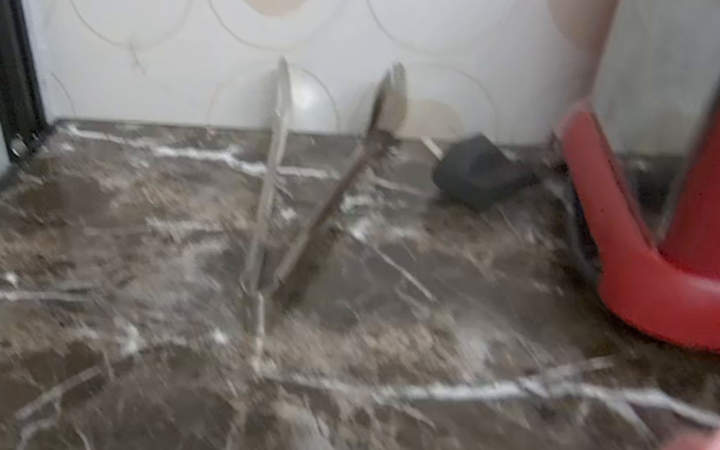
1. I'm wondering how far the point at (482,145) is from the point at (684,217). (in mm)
~124 mm
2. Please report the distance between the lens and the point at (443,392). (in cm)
28.9 cm or so.
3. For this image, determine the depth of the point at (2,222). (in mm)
347 mm.
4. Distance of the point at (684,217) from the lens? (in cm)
Roughly 30.0 cm from the viewpoint.
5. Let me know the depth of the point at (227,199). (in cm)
Maybe 39.0 cm.
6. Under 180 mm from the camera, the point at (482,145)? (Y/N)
N
